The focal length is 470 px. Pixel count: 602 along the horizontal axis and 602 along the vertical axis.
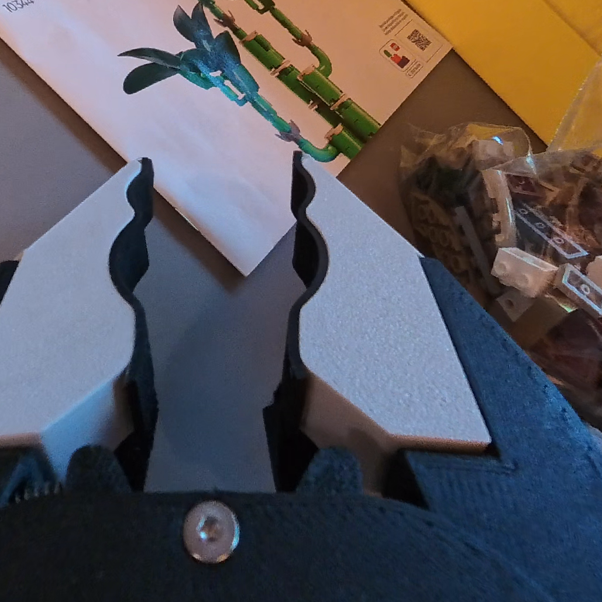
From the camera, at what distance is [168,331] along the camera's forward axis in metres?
0.154

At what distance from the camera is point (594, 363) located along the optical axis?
179mm

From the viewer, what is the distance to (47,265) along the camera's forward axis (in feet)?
0.280

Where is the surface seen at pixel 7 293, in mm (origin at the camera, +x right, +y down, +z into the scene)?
(-53, -1, 79)

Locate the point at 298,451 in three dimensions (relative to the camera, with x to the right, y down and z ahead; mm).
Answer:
(-3, 45, 164)

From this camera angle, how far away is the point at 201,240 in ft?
0.546

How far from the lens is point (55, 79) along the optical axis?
0.497 feet

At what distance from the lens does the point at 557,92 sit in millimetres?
245

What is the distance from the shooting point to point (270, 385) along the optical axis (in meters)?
0.167

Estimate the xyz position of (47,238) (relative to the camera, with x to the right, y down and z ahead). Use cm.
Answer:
(-5.3, -1.3, 9.1)

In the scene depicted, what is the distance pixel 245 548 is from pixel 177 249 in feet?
0.397

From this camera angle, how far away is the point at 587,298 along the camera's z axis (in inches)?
6.39

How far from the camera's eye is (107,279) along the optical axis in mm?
85
